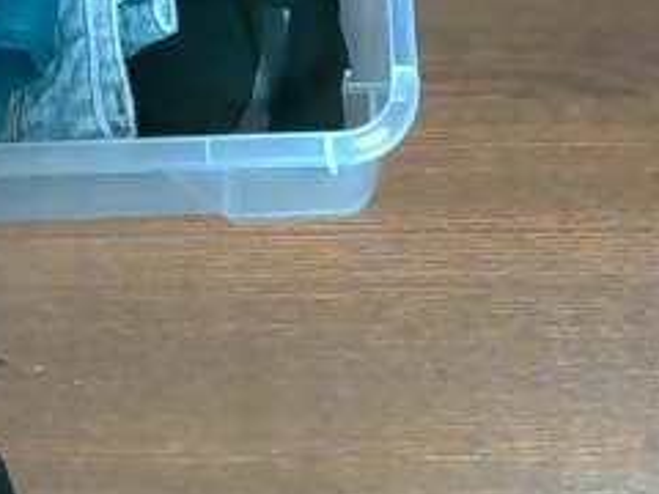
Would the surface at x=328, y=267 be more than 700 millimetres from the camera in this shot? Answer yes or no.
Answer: no
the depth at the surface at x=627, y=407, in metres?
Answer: 0.412
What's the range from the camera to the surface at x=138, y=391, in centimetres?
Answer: 43.3
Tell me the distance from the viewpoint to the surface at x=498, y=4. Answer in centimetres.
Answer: 47.1
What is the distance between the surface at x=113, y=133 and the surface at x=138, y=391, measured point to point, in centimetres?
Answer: 14.0
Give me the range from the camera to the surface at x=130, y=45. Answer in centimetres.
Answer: 35.3
